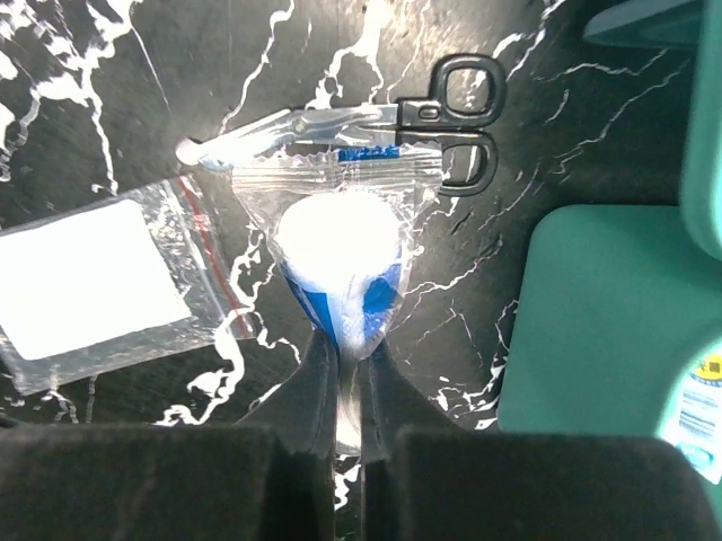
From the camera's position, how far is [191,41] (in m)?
0.20

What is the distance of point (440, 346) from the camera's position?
274 millimetres

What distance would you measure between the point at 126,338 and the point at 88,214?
6.9 centimetres

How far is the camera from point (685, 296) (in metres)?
0.15

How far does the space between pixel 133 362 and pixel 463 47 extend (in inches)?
8.98

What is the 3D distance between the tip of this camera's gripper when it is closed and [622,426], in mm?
94

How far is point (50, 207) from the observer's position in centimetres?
22.7

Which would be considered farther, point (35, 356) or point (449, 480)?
point (35, 356)

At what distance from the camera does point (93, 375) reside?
0.27 metres

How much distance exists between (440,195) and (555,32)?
84mm

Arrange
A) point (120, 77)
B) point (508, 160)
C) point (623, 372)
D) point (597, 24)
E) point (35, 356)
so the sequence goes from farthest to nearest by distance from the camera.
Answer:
point (35, 356) > point (508, 160) > point (120, 77) > point (597, 24) > point (623, 372)

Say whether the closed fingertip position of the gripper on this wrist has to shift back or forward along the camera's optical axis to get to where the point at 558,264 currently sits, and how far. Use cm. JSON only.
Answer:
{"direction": "forward", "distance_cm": 6.4}

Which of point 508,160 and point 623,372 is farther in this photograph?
point 508,160

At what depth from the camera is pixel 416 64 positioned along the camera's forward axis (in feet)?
0.69

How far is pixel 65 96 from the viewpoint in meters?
0.21

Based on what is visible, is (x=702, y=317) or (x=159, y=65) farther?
(x=159, y=65)

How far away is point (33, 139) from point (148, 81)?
5.9 centimetres

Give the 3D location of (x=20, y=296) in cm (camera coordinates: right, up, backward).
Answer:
(-17.1, -1.3, -24.2)

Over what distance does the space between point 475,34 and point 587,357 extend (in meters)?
0.14

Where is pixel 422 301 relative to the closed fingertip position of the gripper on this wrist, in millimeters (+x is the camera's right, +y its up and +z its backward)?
(36, 4, -112)

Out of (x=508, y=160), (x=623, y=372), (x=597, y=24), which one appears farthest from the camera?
(x=508, y=160)

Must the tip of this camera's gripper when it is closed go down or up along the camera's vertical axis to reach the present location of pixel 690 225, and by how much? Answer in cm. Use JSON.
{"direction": "up", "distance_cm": 3.3}

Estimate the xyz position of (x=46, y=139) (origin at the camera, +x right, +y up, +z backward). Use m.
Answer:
(-0.139, 0.058, -0.214)

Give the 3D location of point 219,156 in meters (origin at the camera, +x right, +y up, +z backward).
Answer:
(-0.064, 0.051, -0.220)

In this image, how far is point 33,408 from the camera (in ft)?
0.90

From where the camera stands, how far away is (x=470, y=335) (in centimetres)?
27.2

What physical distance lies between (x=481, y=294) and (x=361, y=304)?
160mm
